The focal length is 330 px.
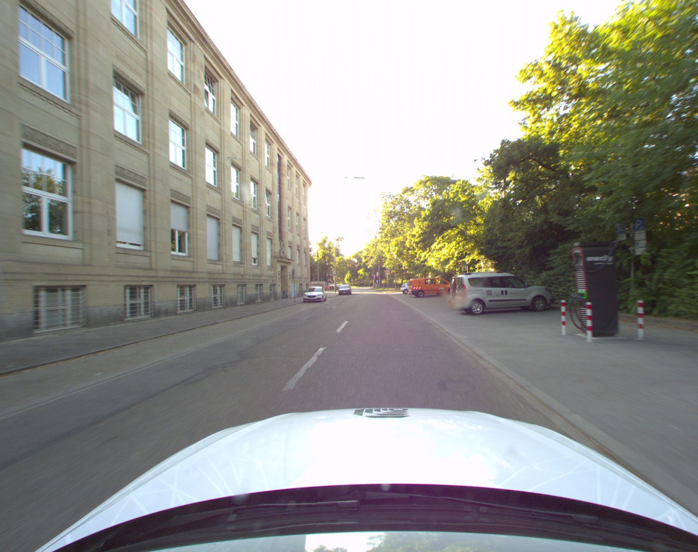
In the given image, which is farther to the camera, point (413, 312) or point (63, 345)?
point (413, 312)

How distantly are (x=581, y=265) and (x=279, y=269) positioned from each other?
27621 mm

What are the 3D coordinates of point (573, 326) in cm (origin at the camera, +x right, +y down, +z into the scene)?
(665, 147, 922)

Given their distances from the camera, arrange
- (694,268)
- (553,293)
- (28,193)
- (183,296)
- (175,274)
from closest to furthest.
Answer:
(694,268)
(28,193)
(553,293)
(175,274)
(183,296)

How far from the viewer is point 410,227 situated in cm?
4756

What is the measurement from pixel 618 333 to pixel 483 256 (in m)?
19.3

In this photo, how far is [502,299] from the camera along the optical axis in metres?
14.2

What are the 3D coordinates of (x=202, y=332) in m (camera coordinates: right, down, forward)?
(-4.93, 1.92, 11.76)

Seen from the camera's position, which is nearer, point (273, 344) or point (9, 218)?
point (273, 344)

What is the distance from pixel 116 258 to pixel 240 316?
570cm

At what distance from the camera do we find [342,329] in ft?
36.5

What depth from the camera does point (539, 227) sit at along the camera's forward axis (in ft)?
57.1

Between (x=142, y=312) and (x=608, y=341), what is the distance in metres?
16.7

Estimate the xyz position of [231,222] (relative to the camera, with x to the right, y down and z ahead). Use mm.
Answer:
(-7901, -3614, 23619)

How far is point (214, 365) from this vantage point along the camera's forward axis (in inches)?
272

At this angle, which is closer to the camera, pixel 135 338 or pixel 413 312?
pixel 135 338

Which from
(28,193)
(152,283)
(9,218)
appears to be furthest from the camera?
(152,283)

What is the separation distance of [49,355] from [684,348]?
13.4 metres

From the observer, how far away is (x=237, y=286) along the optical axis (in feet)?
78.0

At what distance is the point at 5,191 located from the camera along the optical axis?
32.7 feet

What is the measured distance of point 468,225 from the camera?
29.4 metres

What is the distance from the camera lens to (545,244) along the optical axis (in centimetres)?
1748

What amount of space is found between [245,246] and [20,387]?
20261 millimetres
